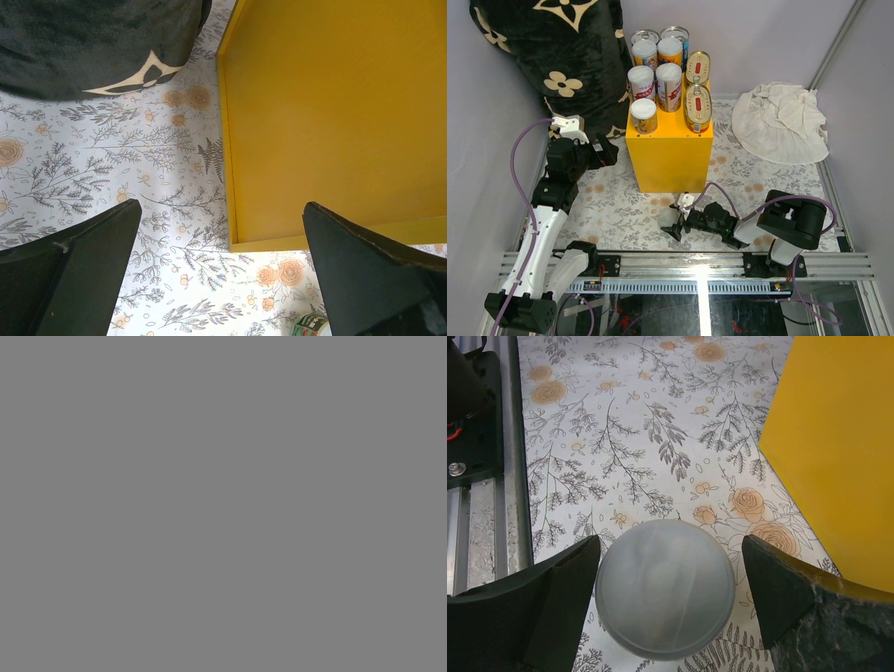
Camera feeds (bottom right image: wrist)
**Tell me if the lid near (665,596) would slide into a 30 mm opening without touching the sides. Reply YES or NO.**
NO

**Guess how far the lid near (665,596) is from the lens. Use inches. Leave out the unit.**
5.0

